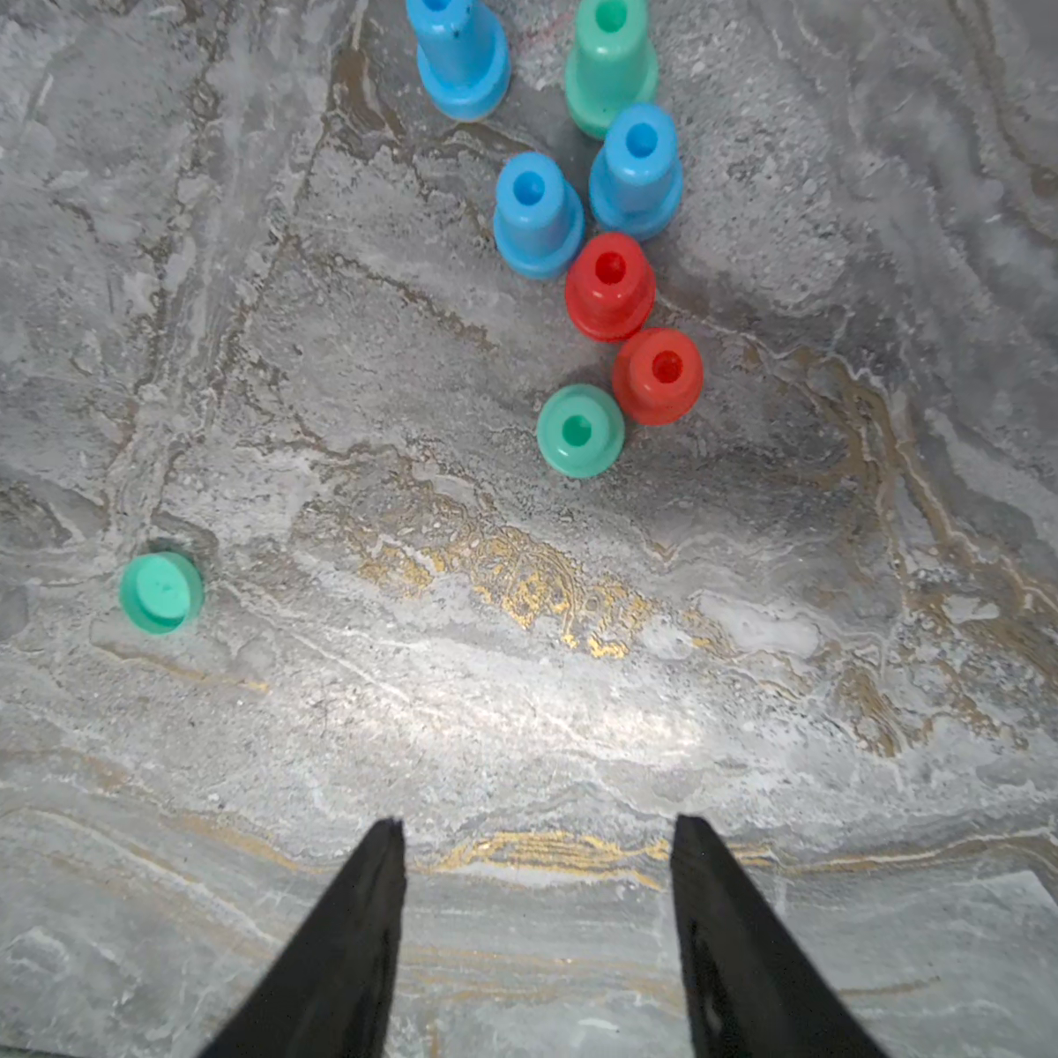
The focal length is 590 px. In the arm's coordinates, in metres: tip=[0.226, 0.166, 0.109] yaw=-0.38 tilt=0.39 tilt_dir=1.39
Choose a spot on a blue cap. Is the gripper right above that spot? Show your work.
Blue cap: pixel (537, 214)
Where the gripper would land: (572, 655)
Offset right in the picture ≈ -0.009 m
Offset up in the picture ≈ 0.116 m
Picture right, in the arm's axes = (cos(yaw), sin(yaw)) = (cos(-0.38), sin(-0.38)) = (0.929, -0.371)
Picture up, in the arm's axes = (-sin(yaw), cos(yaw)) = (0.371, 0.929)
Move = offset right × picture right + offset up × picture up = -0.009 × (0.929, -0.371) + 0.116 × (0.371, 0.929) = (0.035, 0.111) m
Target = tip + move = (0.226, 0.166) + (0.035, 0.111) = (0.261, 0.277) m
Distance to move = √(0.035² + 0.111²) = 0.116 m
Lined up (within 0.02 m)? 0.116 ≥ 0.02, so no
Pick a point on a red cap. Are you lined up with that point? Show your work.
Red cap: pixel (613, 284)
Where the gripper would land: (572, 655)
Offset right in the picture ≈ 0.011 m
Offset up in the picture ≈ 0.100 m
Picture right, in the arm's axes = (cos(yaw), sin(yaw)) = (cos(-0.38), sin(-0.38)) = (0.929, -0.371)
Picture up, in the arm's axes = (-sin(yaw), cos(yaw)) = (0.371, 0.929)
Move = offset right × picture right + offset up × picture up = 0.011 × (0.929, -0.371) + 0.100 × (0.371, 0.929) = (0.047, 0.089) m
Target = tip + move = (0.226, 0.166) + (0.047, 0.089) = (0.273, 0.255) m
Distance to move = √(0.047² + 0.089²) = 0.101 m
Lined up (within 0.02 m)? 0.101 ≥ 0.02, so no
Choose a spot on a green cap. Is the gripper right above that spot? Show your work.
Green cap: pixel (160, 592)
Where the gripper would land: (572, 655)
Offset right in the picture ≈ -0.143 m
Offset up in the picture ≈ 0.016 m
Picture right, in the arm's axes = (cos(yaw), sin(yaw)) = (cos(-0.38), sin(-0.38)) = (0.929, -0.371)
Picture up, in the arm's axes = (-sin(yaw), cos(yaw)) = (0.371, 0.929)
Move = offset right × picture right + offset up × picture up = -0.143 × (0.929, -0.371) + 0.016 × (0.371, 0.929) = (-0.127, 0.068) m
Target = tip + move = (0.226, 0.166) + (-0.127, 0.068) = (0.099, 0.234) m
Distance to move = √((-0.127)² + 0.068²) = 0.144 m
Lined up (within 0.02 m)? 0.144 ≥ 0.02, so no
